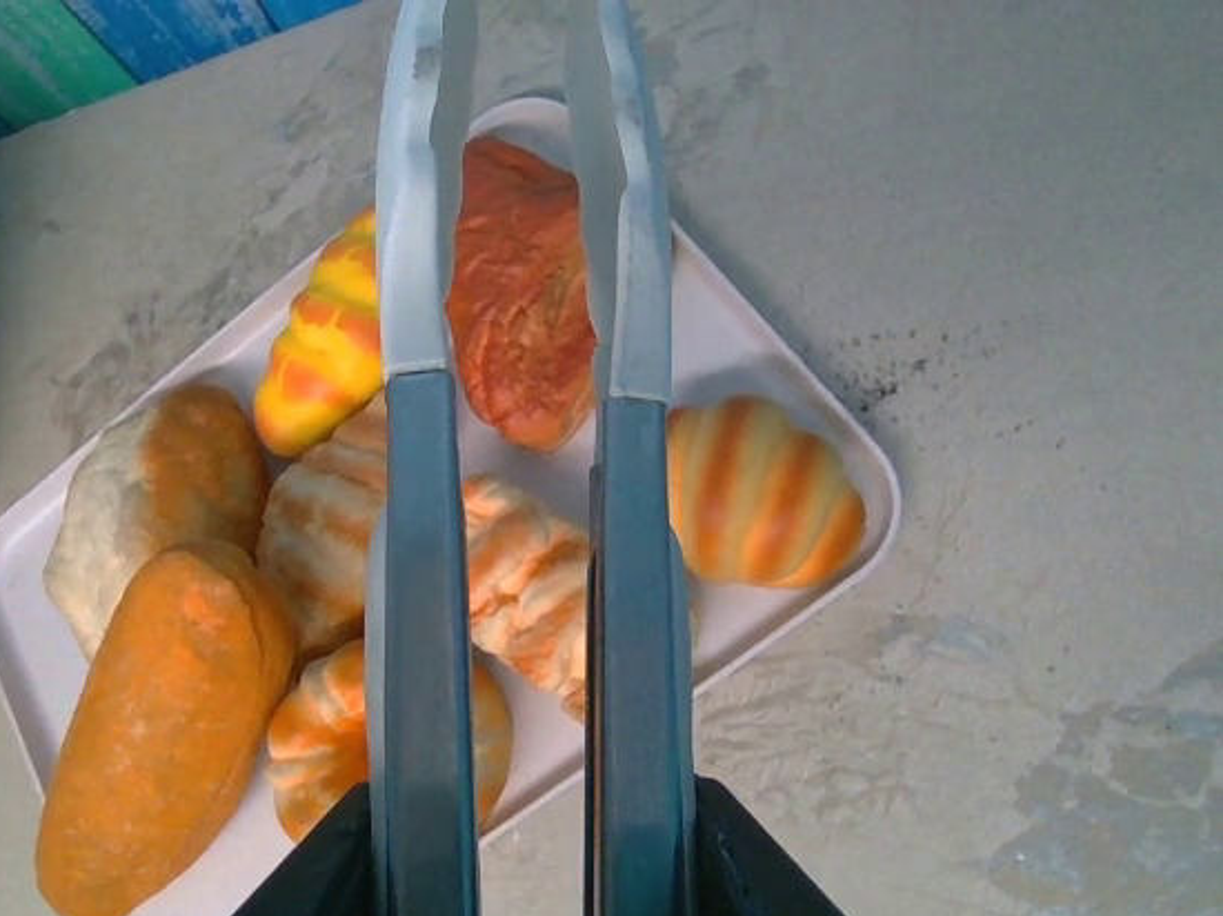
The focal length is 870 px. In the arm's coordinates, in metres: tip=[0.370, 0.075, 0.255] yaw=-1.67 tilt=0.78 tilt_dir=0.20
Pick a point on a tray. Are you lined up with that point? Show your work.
Tray: at (728, 345)
Going straight down, the gripper lands at: (536, 825)
Gap right in the image ≈ 0.012 m
Gap up in the image ≈ 0.168 m
Image right, in the arm's axes = (cos(yaw), sin(yaw)) = (cos(-1.67), sin(-1.67)) = (-0.099, -0.995)
Image up, in the arm's axes = (-sin(yaw), cos(yaw)) = (0.995, -0.099)
Move = gap right × image right + gap up × image up = 0.012 × (-0.099, -0.995) + 0.168 × (0.995, -0.099) = (0.166, -0.029) m
New position = tip + move = (0.370, 0.075) + (0.166, -0.029) = (0.536, 0.046) m
Length of the move = √(0.166² + (-0.029)²) = 0.169 m
Lined up (within 0.02 m)? 0.169 ≥ 0.02, so no
